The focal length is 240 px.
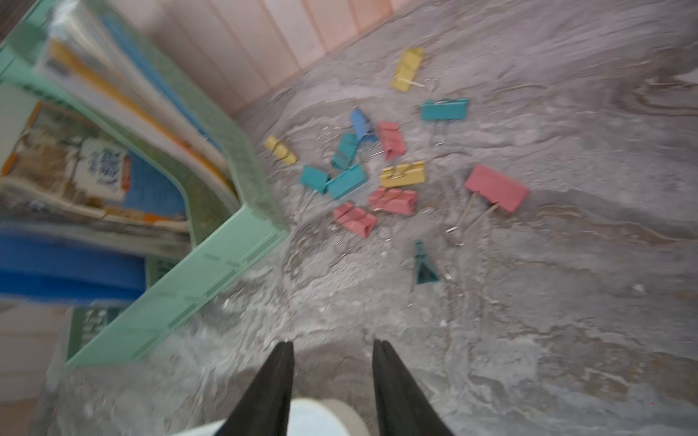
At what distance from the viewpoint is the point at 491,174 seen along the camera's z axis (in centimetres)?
24.9

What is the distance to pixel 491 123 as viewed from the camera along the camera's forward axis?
285mm

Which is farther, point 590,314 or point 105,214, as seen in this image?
point 105,214

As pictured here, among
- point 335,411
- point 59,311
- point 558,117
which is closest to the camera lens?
point 335,411

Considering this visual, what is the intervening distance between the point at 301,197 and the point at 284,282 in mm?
117

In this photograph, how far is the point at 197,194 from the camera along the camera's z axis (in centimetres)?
35.8

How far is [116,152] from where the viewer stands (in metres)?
0.326

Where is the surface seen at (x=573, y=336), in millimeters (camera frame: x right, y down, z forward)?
(188, 90, 193)

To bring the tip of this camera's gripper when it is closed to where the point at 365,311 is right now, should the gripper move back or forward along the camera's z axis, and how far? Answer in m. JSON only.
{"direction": "forward", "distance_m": 0.172}

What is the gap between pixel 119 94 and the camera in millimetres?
207

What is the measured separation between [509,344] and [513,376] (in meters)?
0.022

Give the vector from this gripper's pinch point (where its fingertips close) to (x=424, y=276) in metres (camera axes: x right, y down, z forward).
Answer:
(0.092, 0.009, 0.160)

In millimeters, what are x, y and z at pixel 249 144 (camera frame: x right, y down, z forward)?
(-162, -126, 465)

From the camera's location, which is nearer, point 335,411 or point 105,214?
point 335,411

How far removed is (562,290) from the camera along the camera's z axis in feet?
0.674

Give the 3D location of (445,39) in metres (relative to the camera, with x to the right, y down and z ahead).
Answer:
(0.164, -0.244, 0.363)

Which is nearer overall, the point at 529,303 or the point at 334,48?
the point at 529,303

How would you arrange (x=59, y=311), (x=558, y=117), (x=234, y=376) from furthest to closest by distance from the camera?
(x=59, y=311), (x=234, y=376), (x=558, y=117)

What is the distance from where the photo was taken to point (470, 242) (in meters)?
0.249

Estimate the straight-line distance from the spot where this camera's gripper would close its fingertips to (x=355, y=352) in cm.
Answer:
18.3

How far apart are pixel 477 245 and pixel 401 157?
13.8cm

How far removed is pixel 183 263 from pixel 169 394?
0.191m

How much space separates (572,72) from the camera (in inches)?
10.51

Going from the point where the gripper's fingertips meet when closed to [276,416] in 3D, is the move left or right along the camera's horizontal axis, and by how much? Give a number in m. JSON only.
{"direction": "left", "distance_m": 0.017}

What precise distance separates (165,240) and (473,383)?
364mm

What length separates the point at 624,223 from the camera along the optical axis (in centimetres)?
20.4

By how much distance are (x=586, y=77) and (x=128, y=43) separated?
1.496 feet
